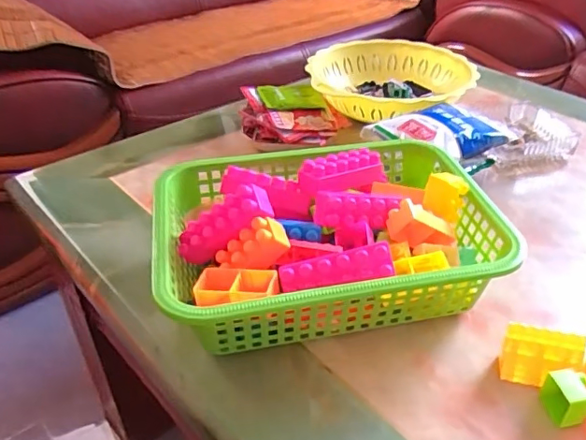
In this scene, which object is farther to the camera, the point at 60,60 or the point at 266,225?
the point at 60,60

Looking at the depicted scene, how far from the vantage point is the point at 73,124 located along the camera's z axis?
1071 mm

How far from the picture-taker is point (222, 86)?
1.220 meters

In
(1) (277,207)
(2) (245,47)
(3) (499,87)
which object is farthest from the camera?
(2) (245,47)

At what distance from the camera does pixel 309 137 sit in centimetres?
69.5

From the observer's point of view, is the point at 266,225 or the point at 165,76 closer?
the point at 266,225

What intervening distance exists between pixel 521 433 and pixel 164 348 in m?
0.289

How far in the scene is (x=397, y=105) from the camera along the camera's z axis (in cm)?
69.7

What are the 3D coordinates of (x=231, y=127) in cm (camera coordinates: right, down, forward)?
(-9.0, -13.5, 79.0)

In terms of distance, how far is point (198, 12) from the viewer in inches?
62.93

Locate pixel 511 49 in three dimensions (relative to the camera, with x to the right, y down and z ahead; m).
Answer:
(0.584, -0.456, 1.400)

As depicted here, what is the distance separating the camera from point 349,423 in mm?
390

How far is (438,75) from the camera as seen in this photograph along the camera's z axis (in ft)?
2.804

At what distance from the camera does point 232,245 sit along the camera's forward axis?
1.497 ft

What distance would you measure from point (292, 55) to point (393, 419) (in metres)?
1.091

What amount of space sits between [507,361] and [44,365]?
3.062ft

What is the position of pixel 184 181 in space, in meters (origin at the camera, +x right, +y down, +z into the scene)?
(-0.107, -0.038, 0.534)

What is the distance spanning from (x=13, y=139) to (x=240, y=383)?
0.810 meters

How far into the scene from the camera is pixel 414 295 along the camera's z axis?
0.425 meters

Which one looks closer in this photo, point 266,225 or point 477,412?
point 477,412

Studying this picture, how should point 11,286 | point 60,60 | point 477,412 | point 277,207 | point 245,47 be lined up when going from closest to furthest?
point 477,412, point 277,207, point 60,60, point 11,286, point 245,47

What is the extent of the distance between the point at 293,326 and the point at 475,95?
583 millimetres

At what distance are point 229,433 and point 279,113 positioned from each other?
0.433m
